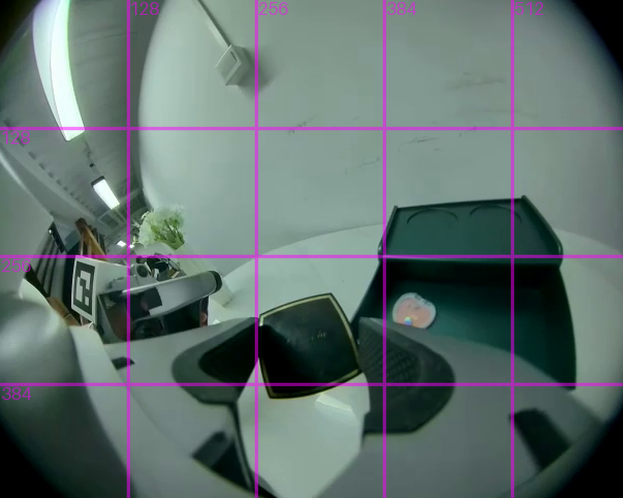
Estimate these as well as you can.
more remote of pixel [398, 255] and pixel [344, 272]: Pixel [344, 272].
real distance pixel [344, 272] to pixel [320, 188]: 0.246 m.
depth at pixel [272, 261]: 0.518 m.
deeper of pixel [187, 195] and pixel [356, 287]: Pixel [187, 195].
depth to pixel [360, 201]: 0.392 m.
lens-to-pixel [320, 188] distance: 0.422 m.
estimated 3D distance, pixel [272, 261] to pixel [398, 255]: 0.408 m.
